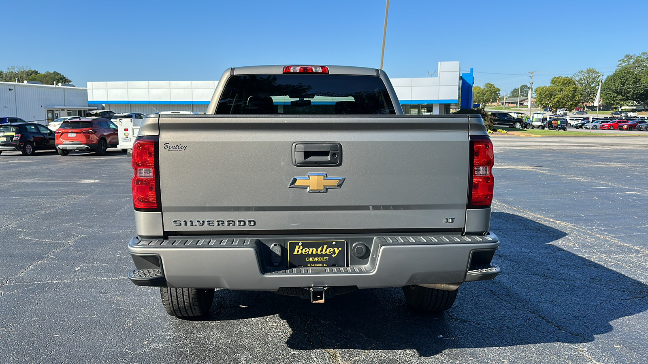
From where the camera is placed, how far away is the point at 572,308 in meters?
4.39

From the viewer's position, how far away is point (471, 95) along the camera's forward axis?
177ft

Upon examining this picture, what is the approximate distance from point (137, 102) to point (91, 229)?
155 feet

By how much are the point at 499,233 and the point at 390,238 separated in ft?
15.0

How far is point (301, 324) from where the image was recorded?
4027 millimetres

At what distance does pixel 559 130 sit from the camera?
2274 inches

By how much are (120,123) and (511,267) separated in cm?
1997

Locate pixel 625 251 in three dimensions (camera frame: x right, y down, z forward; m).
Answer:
(3.85, 0.89, 6.21)

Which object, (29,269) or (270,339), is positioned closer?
(270,339)

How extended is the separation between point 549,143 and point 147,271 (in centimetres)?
3182

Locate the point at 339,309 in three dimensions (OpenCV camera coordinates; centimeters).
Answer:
(14, 114, 436)

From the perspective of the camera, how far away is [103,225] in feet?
25.0

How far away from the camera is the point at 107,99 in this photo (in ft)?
170

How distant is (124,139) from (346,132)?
20.8 meters

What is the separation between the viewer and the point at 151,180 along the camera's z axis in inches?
119

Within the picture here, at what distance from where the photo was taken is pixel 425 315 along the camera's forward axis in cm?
419

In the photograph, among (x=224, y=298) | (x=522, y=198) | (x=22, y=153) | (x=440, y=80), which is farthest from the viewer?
(x=440, y=80)

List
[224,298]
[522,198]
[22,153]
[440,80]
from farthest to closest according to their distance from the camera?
[440,80], [22,153], [522,198], [224,298]

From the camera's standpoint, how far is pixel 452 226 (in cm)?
322

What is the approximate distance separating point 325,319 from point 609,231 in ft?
17.4

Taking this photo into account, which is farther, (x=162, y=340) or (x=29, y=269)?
(x=29, y=269)

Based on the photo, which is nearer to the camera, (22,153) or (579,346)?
(579,346)

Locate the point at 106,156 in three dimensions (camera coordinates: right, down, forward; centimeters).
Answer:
(-968, -114, 2161)
